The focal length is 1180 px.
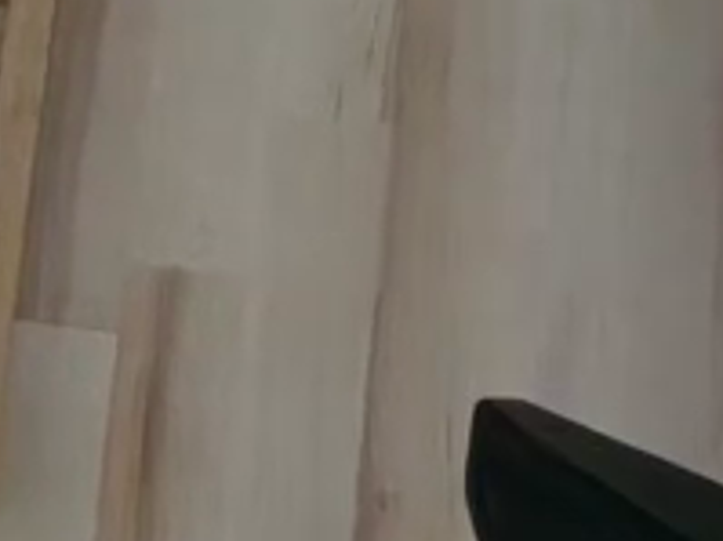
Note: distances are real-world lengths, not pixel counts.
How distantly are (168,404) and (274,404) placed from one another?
0.126ft

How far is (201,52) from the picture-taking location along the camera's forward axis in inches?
17.49

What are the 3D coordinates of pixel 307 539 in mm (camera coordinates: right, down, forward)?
(-21, 97, 433)

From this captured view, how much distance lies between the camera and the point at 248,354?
435 millimetres

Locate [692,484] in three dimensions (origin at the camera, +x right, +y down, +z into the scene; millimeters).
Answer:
(23, 16, 95)

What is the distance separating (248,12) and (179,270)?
0.337 feet

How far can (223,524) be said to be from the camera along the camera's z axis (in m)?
0.426

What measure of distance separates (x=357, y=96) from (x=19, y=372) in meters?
0.164

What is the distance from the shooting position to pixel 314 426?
43.8 cm

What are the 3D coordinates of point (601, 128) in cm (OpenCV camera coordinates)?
(8.6, -5.4, 47.9)

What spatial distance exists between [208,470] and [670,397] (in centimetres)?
17.2

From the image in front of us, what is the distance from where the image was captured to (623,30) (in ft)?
1.593

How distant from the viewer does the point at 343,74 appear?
1.498ft

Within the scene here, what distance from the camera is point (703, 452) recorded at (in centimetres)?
47.3

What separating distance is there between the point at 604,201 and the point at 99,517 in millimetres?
222

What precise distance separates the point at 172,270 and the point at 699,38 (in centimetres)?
22.2

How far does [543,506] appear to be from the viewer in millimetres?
101

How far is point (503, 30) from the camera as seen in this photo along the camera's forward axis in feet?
1.556
